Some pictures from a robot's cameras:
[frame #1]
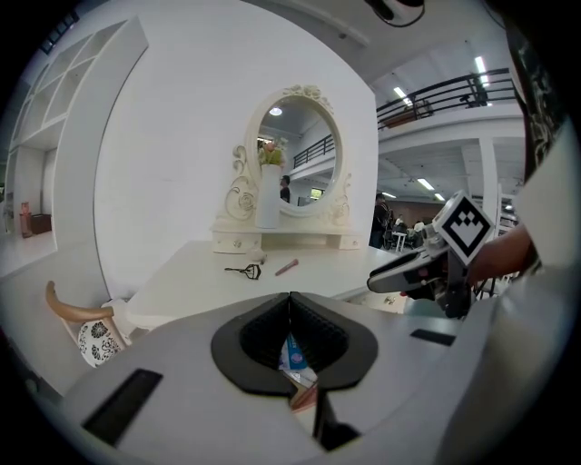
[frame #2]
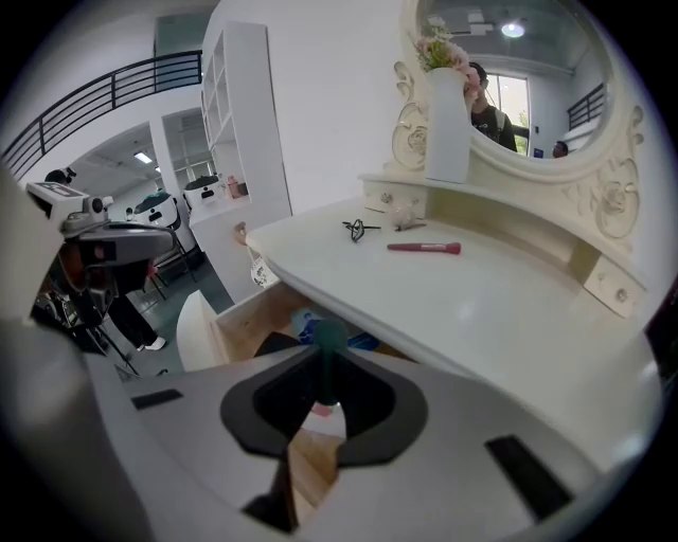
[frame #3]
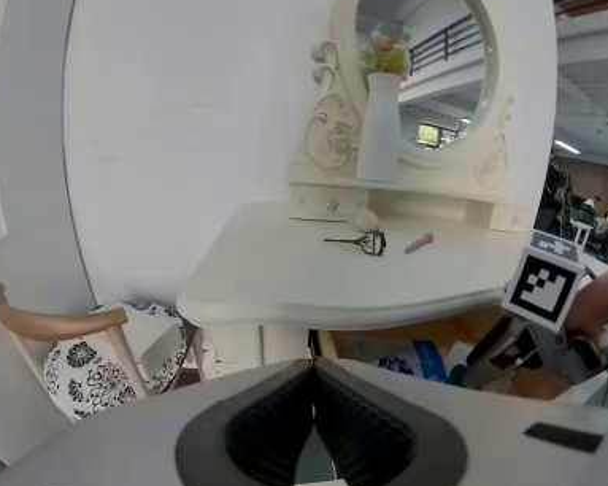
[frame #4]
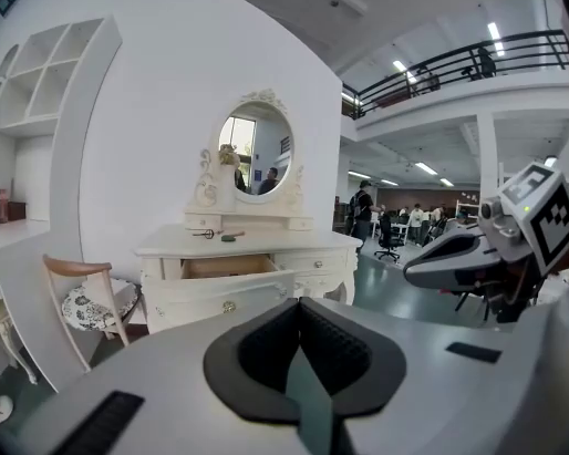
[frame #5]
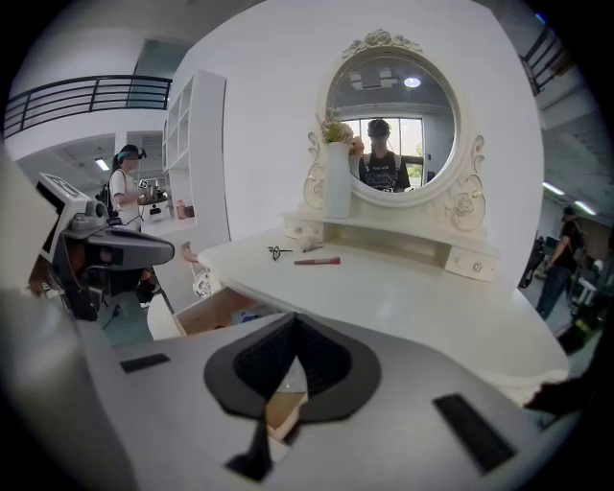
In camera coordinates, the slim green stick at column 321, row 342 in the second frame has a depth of 4.5 in.
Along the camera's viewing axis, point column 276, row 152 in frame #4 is 40.1 in out.
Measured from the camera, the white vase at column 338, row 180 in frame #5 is 16.5 in away.
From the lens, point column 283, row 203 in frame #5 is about 27.9 in away.
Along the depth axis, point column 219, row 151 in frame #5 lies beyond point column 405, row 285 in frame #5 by 23.1 in.
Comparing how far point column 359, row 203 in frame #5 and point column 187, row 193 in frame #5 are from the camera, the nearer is point column 359, row 203 in frame #5.
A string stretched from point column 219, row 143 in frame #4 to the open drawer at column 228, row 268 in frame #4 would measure 26.0 in.
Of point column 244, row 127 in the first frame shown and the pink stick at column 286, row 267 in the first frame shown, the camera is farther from point column 244, row 127 in the first frame shown.
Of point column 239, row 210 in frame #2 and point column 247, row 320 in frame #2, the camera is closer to point column 247, row 320 in frame #2.
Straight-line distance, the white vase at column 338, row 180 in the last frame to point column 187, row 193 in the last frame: 62.5 in.
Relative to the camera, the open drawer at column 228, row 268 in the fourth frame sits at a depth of 26.7 in.
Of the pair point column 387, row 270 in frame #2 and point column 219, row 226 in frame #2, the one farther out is point column 219, row 226 in frame #2.
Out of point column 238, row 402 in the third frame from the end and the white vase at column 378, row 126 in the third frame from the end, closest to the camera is point column 238, row 402 in the third frame from the end.
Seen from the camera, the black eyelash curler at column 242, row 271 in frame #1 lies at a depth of 12.8 in.
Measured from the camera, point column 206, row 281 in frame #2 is 60.8 in away.
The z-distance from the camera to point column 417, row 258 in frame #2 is 8.2 in.
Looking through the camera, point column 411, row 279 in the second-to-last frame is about 5.9 in away.
